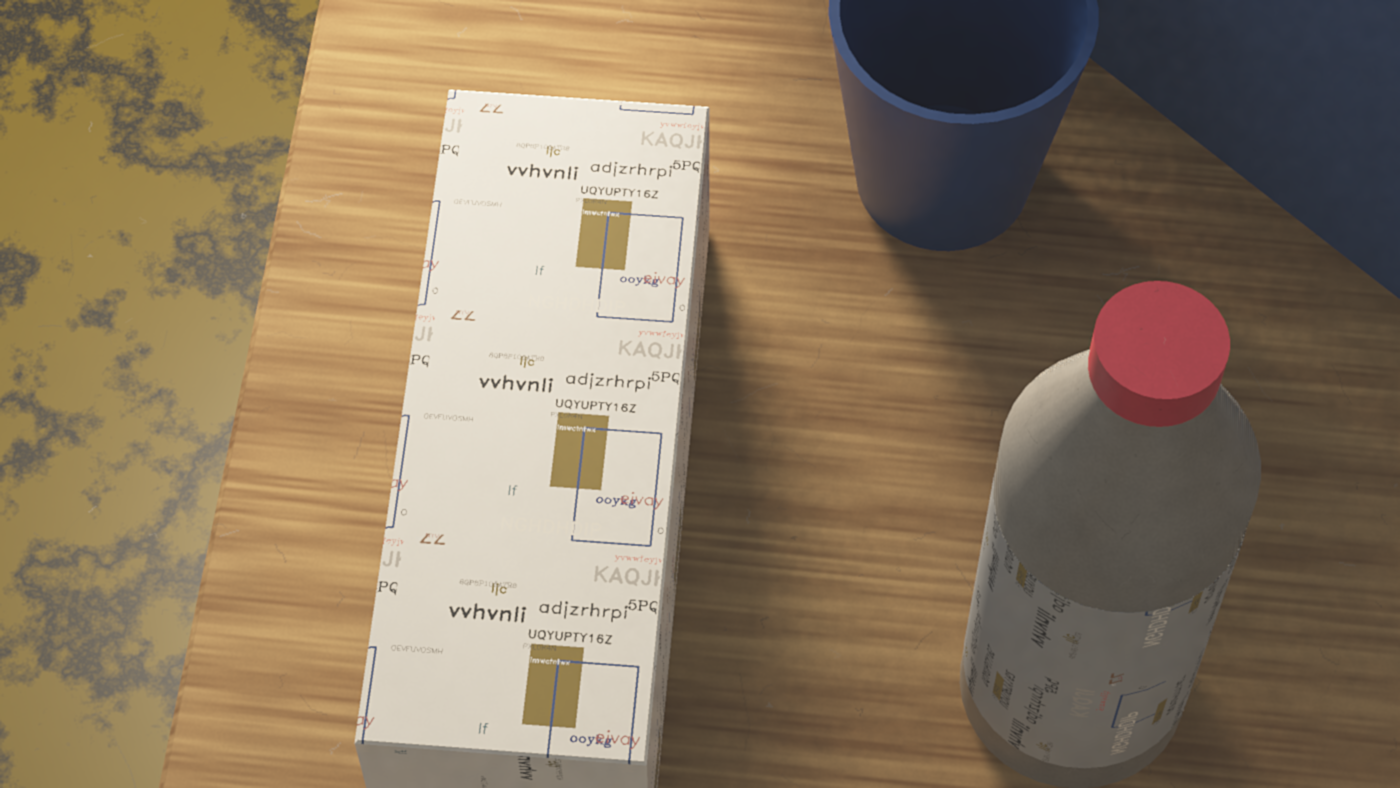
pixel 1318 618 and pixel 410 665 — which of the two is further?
pixel 1318 618

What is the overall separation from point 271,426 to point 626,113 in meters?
0.14

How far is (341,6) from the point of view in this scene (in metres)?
0.96

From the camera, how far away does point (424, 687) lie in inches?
30.68

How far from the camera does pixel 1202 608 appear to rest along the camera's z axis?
751 mm

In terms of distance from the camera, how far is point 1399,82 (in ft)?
2.75

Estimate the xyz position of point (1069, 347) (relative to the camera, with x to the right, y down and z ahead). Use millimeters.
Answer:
(108, -14, 902)

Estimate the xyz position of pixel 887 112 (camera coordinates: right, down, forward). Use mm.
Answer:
(51, -77, 847)

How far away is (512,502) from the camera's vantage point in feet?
2.64

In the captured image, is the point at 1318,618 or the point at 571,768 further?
the point at 1318,618

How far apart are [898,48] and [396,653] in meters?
0.25

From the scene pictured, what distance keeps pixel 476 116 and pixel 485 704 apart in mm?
177

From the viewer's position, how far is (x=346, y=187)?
3.047ft

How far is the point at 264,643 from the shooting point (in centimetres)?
85.7

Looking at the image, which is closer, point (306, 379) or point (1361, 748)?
point (1361, 748)

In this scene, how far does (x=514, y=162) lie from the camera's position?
85.4 cm

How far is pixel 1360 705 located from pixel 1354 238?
0.14 meters
